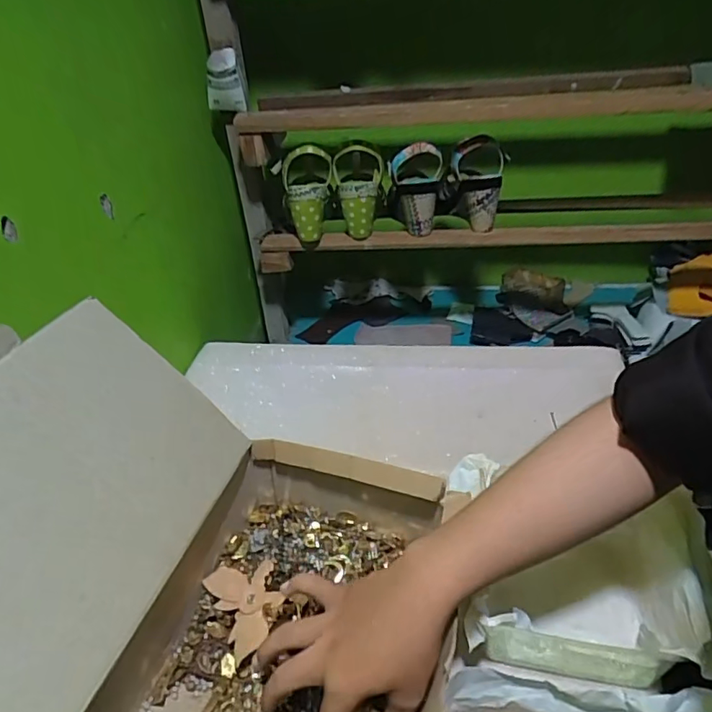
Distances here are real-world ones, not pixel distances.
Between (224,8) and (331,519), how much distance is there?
69.1 centimetres

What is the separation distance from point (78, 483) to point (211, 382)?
35.8cm

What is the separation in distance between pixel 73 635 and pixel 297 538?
20.1 centimetres

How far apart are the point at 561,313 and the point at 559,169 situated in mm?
279

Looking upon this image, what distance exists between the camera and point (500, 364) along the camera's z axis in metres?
0.74

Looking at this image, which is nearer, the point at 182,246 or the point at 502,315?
the point at 182,246

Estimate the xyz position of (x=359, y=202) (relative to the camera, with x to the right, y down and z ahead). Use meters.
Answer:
(0.006, -0.232, 0.803)

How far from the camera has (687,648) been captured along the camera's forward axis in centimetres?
36.0

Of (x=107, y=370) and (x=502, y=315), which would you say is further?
(x=502, y=315)

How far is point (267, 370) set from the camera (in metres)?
0.74

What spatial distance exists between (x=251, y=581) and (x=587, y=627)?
0.942 ft

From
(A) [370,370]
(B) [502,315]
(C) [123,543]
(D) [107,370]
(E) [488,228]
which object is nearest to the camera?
(C) [123,543]

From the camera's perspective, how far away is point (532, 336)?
1.02 m

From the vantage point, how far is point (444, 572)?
334 mm

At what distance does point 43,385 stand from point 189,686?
0.846ft

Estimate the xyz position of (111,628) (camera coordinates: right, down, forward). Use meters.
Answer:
(-0.157, 0.175, 0.341)

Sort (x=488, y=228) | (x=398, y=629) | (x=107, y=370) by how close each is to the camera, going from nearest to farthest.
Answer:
1. (x=398, y=629)
2. (x=107, y=370)
3. (x=488, y=228)

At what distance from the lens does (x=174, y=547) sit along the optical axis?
0.39m

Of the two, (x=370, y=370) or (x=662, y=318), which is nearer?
(x=370, y=370)

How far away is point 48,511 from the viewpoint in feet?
1.14

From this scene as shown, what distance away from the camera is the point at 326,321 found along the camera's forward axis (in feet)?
3.58

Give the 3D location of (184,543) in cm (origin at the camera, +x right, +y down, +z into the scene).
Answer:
(-12.9, 14.1, 39.8)

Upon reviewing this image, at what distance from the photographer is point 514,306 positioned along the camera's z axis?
105.8 centimetres
